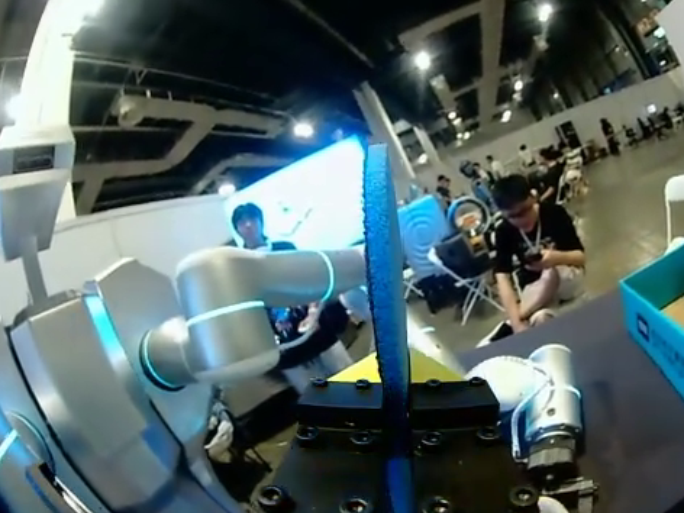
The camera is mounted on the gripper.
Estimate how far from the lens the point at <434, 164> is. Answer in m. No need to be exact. 5.9
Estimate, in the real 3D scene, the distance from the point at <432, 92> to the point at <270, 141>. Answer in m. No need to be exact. 3.7
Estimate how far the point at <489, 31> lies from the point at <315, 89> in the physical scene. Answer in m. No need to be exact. 3.8
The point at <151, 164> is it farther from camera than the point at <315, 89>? No
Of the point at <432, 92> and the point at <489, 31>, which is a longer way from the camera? point at <432, 92>
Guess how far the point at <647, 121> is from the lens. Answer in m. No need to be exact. 3.6
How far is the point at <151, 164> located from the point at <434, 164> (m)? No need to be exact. 5.5
